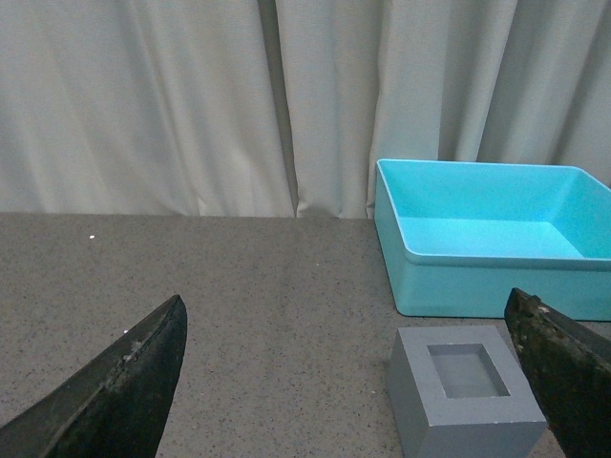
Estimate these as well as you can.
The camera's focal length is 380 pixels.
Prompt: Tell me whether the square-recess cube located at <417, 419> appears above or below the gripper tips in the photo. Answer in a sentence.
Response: In the photo, the square-recess cube located at <417, 419> is below the gripper tips.

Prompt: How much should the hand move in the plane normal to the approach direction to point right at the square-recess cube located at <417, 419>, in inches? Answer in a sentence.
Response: In the gripper frame, pointing the fingers straight at the square-recess cube located at <417, 419> calls for a shift of 3.0 inches right and 7.9 inches down.

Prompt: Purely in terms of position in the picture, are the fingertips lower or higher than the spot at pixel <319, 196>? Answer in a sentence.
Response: In the picture, the fingertips appear lower than the spot at pixel <319, 196>.

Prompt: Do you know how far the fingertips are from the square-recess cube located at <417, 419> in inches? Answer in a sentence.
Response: The square-recess cube located at <417, 419> lies roughly 9.4 inches from the fingertips.

